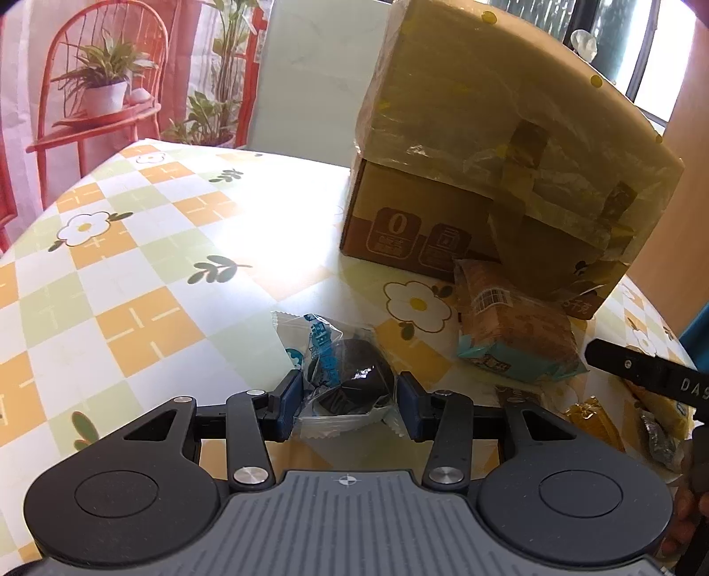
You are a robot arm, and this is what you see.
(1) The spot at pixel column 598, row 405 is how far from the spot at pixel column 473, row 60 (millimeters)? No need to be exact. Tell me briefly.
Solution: Best guess: 269 mm.
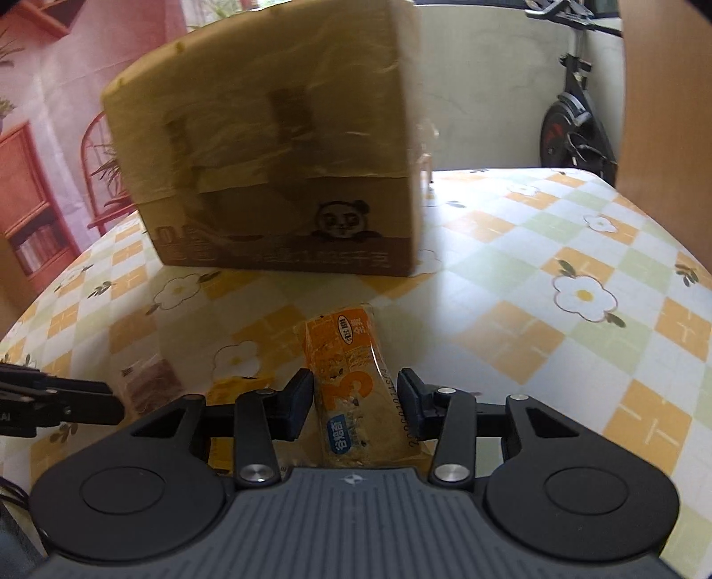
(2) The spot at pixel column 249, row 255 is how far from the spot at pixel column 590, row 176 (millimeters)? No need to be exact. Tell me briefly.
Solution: Best guess: 496 mm.
